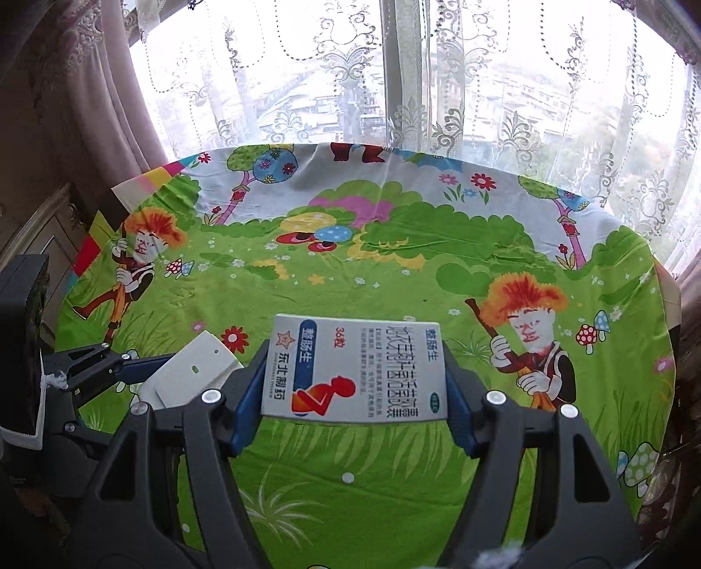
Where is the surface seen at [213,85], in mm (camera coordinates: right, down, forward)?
(-334, -440, 457)

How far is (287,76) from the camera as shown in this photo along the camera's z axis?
436 millimetres

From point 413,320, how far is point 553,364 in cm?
17.1

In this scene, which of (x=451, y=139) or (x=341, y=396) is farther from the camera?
(x=451, y=139)

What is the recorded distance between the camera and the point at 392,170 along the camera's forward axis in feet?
1.443

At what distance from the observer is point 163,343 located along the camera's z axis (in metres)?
0.271

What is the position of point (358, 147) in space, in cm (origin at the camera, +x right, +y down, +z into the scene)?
(0.6, -23.1, 46.3)

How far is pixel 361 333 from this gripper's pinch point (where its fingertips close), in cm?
3.4

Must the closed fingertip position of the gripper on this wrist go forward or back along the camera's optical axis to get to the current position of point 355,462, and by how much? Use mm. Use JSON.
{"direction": "forward", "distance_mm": 56}

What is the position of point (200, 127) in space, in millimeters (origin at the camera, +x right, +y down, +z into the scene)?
(-405, -378, 547)

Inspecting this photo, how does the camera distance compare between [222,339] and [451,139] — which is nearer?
[222,339]

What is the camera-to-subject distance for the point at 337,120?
508 millimetres

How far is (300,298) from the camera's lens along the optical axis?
0.314 meters

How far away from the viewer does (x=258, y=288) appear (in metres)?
0.328

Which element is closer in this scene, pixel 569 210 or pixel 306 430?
pixel 306 430

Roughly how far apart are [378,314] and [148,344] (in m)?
0.303

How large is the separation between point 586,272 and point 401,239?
28.7 centimetres

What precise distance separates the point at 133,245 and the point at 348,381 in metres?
0.482

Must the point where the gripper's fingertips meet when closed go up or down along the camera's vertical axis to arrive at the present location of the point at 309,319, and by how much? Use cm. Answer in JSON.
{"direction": "up", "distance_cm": 1.8}

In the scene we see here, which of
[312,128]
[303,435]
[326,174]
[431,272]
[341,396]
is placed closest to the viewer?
[341,396]

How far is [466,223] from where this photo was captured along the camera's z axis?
37.1cm

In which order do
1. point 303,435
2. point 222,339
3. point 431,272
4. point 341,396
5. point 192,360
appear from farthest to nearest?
point 431,272 → point 222,339 → point 303,435 → point 192,360 → point 341,396

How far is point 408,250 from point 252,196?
314mm

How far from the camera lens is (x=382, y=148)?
45.7cm

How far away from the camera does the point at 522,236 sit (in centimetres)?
34.3

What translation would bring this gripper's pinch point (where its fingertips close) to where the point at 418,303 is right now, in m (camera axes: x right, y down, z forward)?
(0.071, 0.000, 0.168)

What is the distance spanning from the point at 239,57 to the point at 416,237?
0.519m
